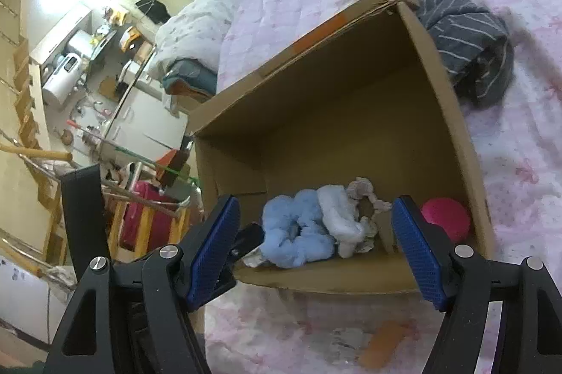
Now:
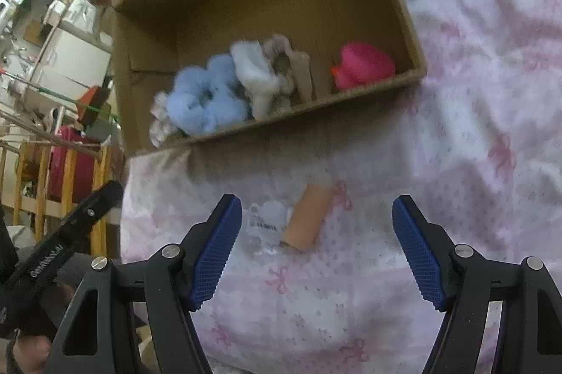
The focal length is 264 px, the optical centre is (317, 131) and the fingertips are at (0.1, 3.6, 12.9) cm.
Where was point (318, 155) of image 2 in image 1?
[396, 297]
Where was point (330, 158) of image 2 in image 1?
[406, 301]
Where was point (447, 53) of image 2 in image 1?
[519, 200]
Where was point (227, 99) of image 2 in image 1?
[314, 235]
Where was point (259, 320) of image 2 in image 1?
out of view
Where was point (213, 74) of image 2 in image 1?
[300, 209]
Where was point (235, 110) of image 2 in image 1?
[323, 247]
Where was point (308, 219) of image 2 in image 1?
[383, 345]
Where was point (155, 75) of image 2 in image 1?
[242, 196]
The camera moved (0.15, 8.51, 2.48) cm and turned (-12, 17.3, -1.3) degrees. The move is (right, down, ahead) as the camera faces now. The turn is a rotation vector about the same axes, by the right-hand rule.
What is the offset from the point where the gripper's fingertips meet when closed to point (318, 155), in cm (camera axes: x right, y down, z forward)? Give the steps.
Same point in image 1: (396, 297)
Lens distortion: too large to triangulate
Depth: about 20.8 cm
Right of the camera = (x - centre x) * depth / focal length = (318 - 317) * 20.8 / 264 = 0.1 cm
Down from the camera = (y - centre y) * depth / focal length = (155 - 131) * 20.8 / 264 = 1.9 cm
From the fingertips = (right, down, depth) - fingertips = (0.1, 1.9, 20.8) - (0.1, 3.6, 12.9) = (0.0, -1.7, 7.9) cm
Is that point where the fingertips would close? no
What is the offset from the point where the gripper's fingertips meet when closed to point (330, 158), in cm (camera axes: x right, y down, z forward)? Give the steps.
Same point in image 1: (406, 301)
Lens distortion: too large to triangulate
Depth: about 20.2 cm
Right of the camera = (x - centre x) * depth / focal length = (330 - 317) * 20.2 / 264 = 1.0 cm
Down from the camera = (y - centre y) * depth / focal length = (158 - 131) * 20.2 / 264 = 2.1 cm
From the fingertips = (right, down, depth) - fingertips = (1.0, 2.1, 20.2) - (0.1, 3.6, 12.9) = (0.9, -1.5, 7.3) cm
Is that point where the fingertips would close? no
